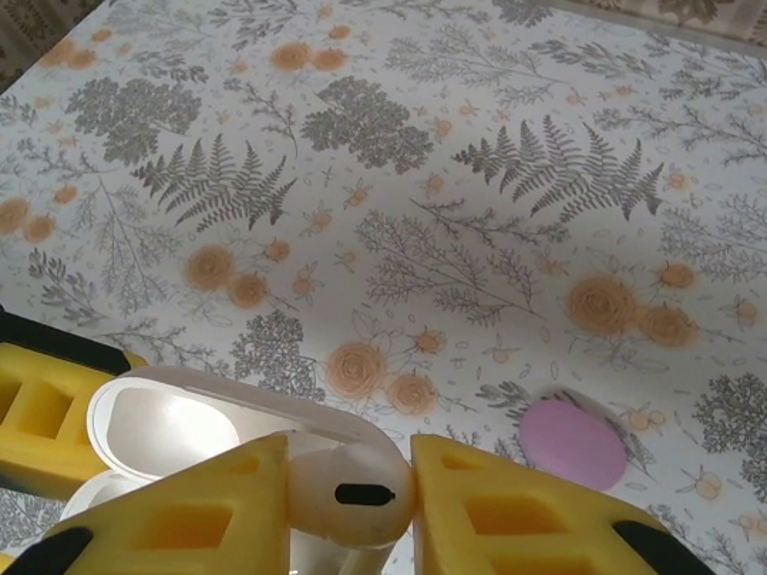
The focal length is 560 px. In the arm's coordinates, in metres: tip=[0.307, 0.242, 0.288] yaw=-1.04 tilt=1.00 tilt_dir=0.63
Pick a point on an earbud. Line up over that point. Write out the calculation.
Earbud: at (353, 490)
Spot straight below the gripper: (349, 463)
Offset right in the picture: about 0.002 m
Offset up in the picture: about -0.006 m
Picture right, in the arm's axes = (cos(yaw), sin(yaw)) = (cos(-1.04), sin(-1.04)) = (0.506, -0.862)
Picture up, in the arm's axes = (-sin(yaw), cos(yaw)) = (0.862, 0.506)
Move = offset right * picture right + offset up * picture up = 0.002 * (0.506, -0.862) + (-0.006) * (0.862, 0.506) = (-0.004, -0.005) m
Target = tip + move = (0.307, 0.242) + (-0.004, -0.005) = (0.303, 0.237) m
Length of the move = sqrt((-0.004)^2 + (-0.005)^2) = 0.006 m
Already lined up (within 0.02 m)? 0.006 < 0.02, so yes
